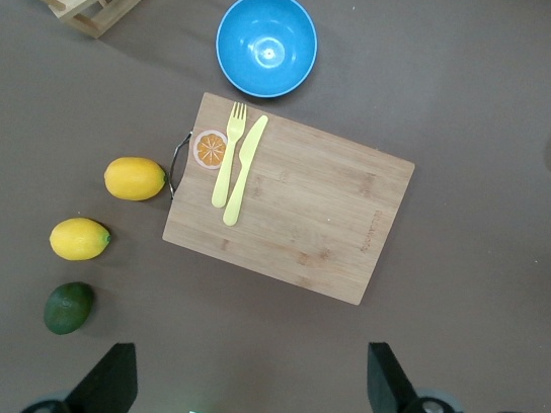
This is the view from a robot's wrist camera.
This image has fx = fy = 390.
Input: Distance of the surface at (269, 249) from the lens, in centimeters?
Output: The camera is 61.3 centimeters from the surface at (269, 249).
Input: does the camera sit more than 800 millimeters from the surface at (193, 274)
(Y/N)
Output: N
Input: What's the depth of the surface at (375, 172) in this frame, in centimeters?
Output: It's roughly 58.2 centimeters from the lens.
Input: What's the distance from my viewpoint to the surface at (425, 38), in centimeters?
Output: 55.5 centimeters or so.
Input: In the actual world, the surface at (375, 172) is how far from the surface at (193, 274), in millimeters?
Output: Somewhere around 328 millimeters.
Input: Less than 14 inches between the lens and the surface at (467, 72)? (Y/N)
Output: N
